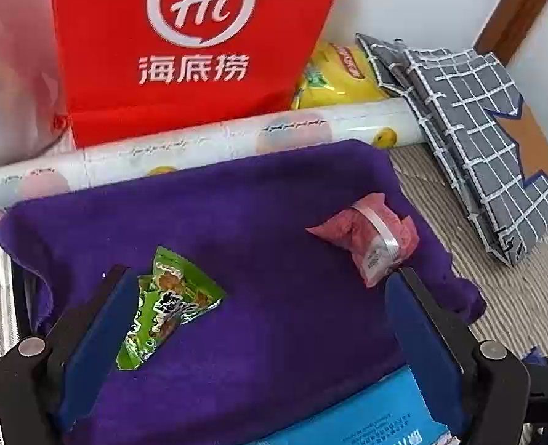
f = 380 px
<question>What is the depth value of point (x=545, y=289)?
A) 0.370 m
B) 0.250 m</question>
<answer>A) 0.370 m</answer>
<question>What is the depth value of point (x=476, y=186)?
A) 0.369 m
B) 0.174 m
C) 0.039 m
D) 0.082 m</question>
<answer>A) 0.369 m</answer>
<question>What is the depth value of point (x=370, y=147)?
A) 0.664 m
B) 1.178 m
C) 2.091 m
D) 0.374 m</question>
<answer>D) 0.374 m</answer>
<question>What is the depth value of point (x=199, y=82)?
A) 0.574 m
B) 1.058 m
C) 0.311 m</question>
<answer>C) 0.311 m</answer>
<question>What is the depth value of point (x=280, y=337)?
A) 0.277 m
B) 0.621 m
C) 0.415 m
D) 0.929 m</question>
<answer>A) 0.277 m</answer>
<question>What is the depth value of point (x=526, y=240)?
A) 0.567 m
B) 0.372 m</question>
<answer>B) 0.372 m</answer>
